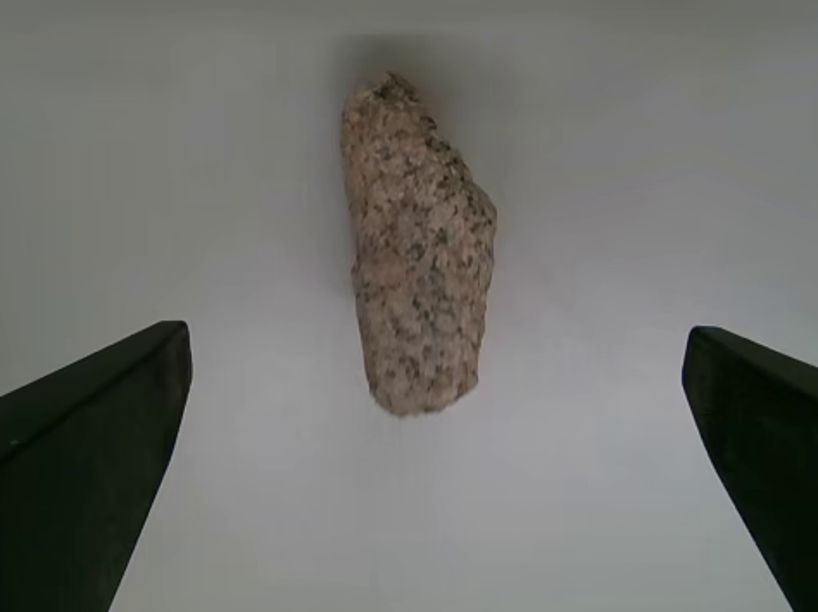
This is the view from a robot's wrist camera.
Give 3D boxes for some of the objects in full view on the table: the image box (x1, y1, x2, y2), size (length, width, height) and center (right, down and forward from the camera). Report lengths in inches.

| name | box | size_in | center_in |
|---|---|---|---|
| speckled granite stone | [342, 74, 497, 415] | [2.6, 1.1, 1.6] | [0.1, -0.6, 5.7] |

